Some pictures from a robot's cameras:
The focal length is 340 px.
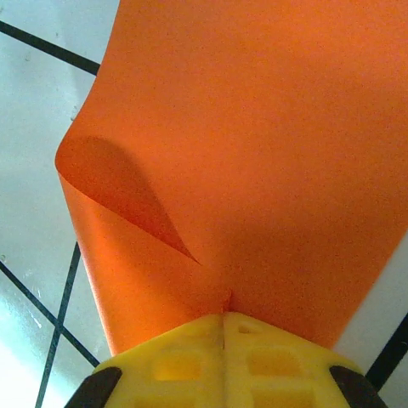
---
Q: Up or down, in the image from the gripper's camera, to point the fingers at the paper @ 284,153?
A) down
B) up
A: B)
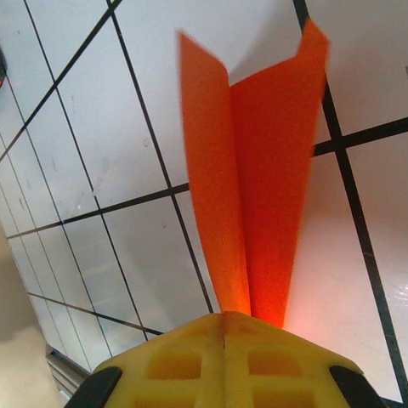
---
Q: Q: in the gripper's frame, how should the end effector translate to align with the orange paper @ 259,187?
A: right by 15 mm, then up by 20 mm
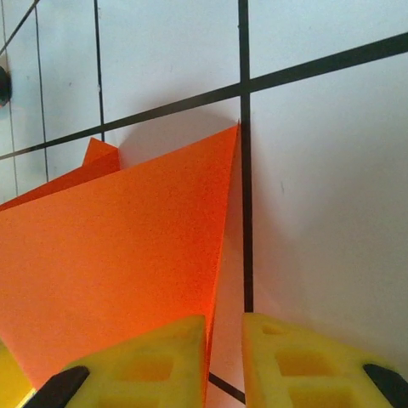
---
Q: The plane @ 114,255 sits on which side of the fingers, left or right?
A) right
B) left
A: B)
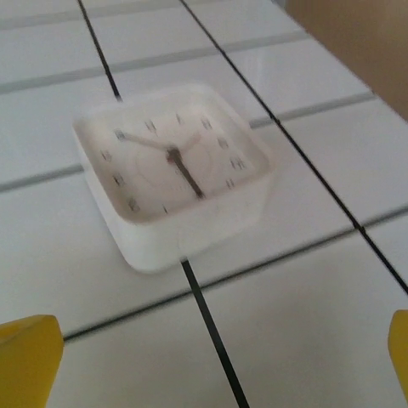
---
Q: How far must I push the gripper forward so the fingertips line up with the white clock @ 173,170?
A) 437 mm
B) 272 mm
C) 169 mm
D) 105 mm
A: D)
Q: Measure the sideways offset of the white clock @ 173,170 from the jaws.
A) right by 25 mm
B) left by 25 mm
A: B)
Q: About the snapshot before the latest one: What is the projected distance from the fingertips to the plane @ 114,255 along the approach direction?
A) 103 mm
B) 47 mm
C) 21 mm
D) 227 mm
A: C)
